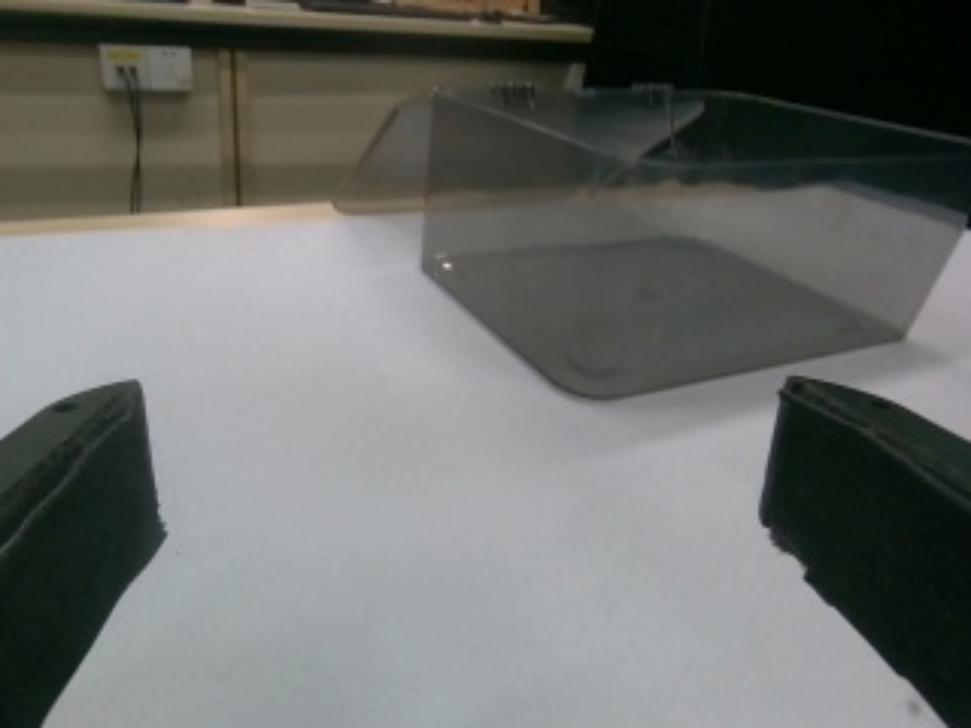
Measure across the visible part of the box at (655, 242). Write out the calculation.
Actual size: about 25.7 cm
Edge pixels: (423, 242), (954, 242)
Size in pixels = 954 - 423 = 531 px
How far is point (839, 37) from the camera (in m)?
1.166
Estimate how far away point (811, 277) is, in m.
0.284
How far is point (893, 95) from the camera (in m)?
1.101
